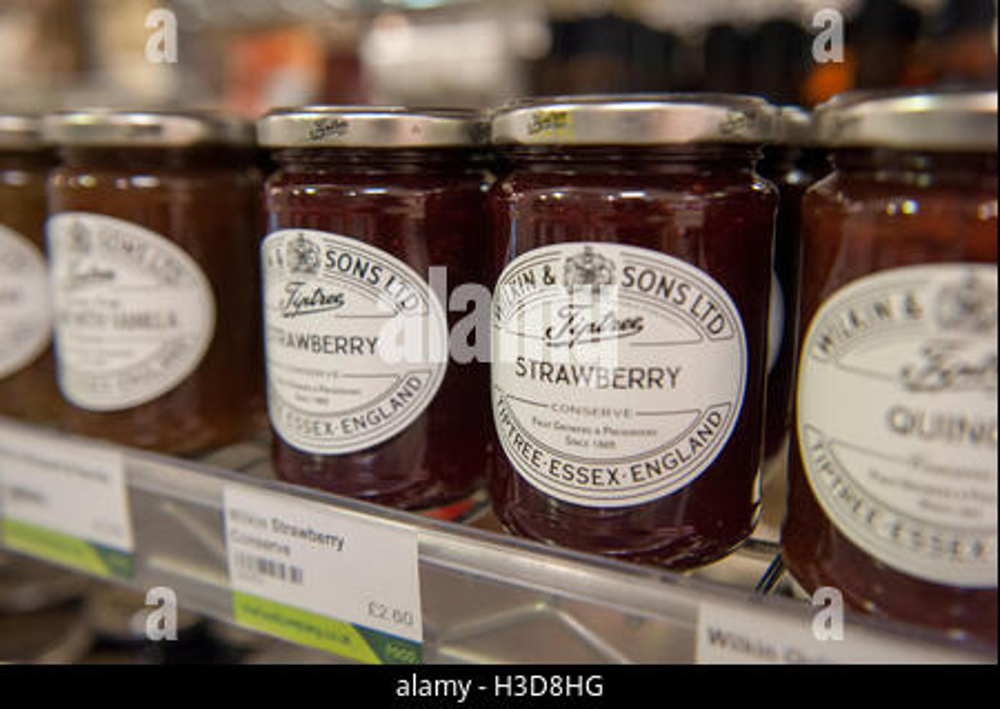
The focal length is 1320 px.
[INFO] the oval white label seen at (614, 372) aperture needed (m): 0.066
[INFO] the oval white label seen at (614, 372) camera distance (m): 0.315
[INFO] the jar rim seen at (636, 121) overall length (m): 0.066
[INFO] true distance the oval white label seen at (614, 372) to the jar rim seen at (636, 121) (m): 0.059
